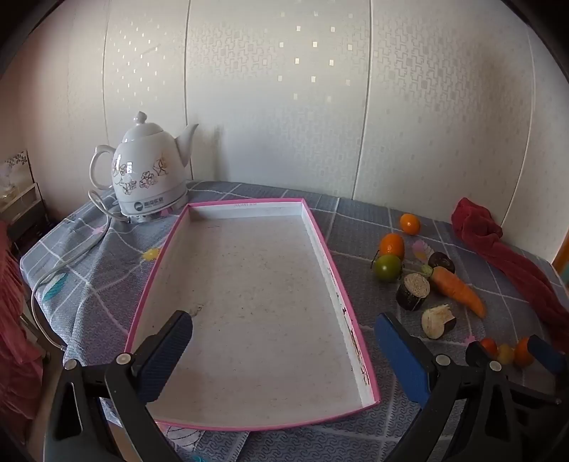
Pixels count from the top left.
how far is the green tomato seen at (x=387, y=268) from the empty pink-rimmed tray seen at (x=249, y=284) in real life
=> 16 cm
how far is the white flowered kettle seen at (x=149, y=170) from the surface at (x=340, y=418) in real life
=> 41 cm
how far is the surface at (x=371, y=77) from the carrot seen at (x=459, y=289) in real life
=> 37 cm
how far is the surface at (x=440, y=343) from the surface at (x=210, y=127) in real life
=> 55 cm
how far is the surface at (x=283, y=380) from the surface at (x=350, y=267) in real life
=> 16 cm
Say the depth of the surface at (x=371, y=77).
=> 27 cm
